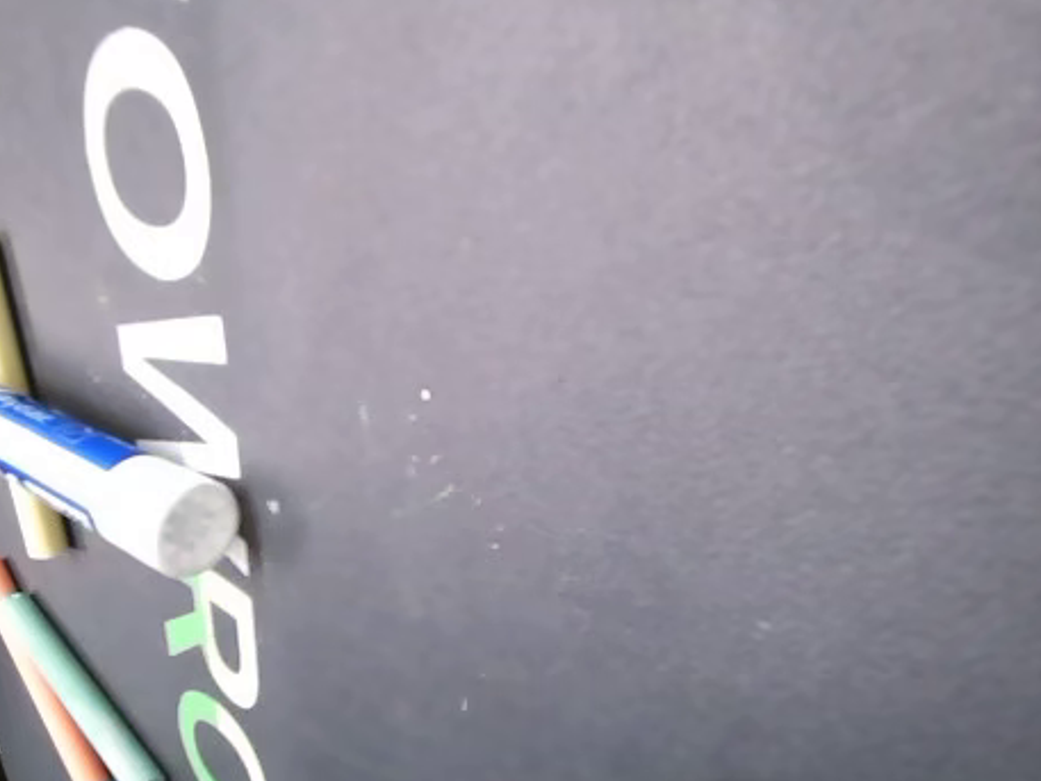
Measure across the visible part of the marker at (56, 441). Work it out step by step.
Actual span ~ 1.7 cm
Edge pixels: (33, 493), (69, 414)
Span in the image = sqrt((69 - 33)**2 + (493 - 414)**2) = 87 px
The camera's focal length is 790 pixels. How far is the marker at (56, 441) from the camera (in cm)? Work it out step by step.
Distance = focal length * actual span / span in the image = 790 * 1.7 / 87 = 15.4 cm
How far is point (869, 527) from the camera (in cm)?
7.4
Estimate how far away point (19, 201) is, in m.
0.169
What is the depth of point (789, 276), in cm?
7.1
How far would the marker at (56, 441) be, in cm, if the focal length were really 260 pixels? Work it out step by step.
Distance = focal length * actual span / span in the image = 260 * 1.7 / 87 = 5.1 cm
